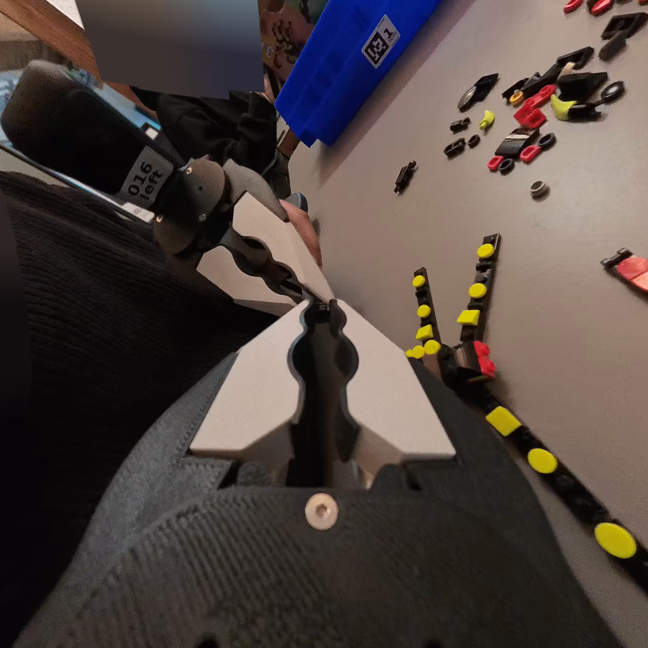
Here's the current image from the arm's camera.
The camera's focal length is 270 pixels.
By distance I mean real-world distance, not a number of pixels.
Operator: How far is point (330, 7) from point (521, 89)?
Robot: 28.5 cm.
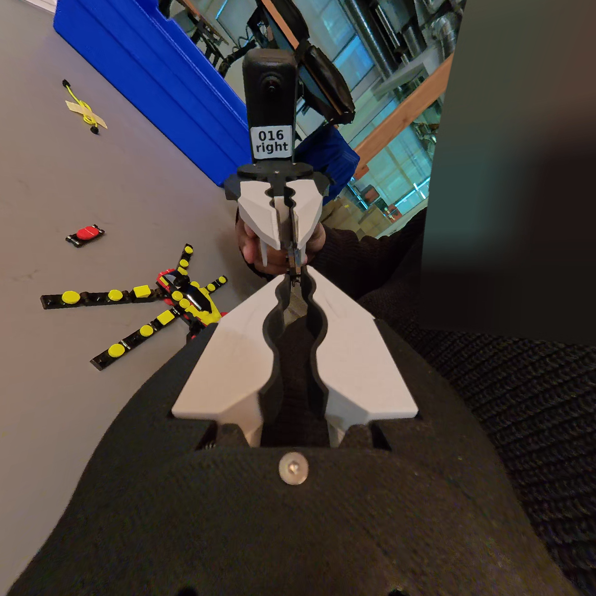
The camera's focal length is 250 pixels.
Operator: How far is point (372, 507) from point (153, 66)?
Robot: 50.6 cm.
